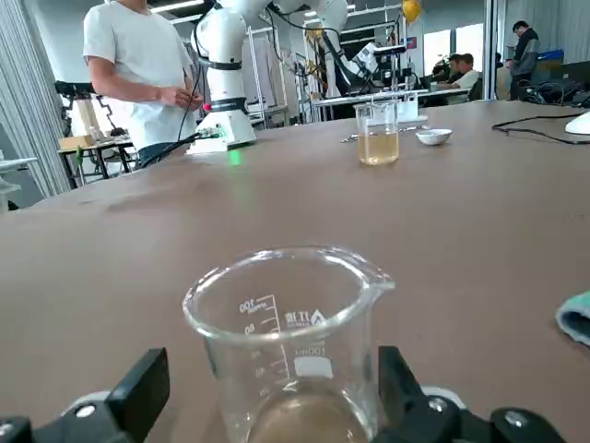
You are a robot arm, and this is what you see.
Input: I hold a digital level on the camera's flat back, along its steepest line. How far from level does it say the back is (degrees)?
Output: 71
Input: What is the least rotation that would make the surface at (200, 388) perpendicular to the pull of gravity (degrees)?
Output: 0
